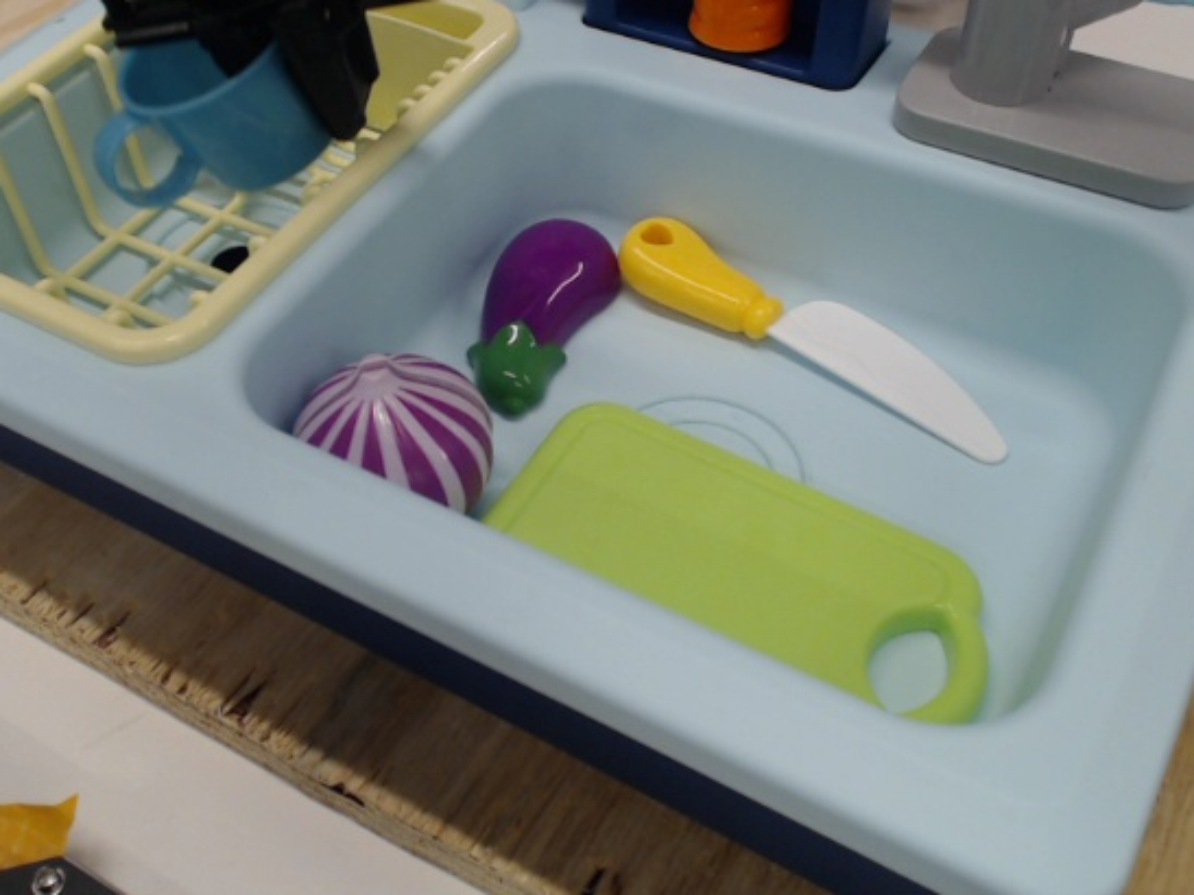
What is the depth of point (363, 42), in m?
0.384
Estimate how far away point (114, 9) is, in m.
0.369
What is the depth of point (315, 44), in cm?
35.4
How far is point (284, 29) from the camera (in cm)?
35.1
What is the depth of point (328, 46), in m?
0.354
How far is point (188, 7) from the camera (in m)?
0.356
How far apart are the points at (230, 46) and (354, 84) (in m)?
0.035
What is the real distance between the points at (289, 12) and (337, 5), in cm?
1.4
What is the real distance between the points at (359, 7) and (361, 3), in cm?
0.2
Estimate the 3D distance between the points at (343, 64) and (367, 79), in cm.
3.0
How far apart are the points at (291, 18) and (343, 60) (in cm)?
1.9
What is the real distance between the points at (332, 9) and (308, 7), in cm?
0.9
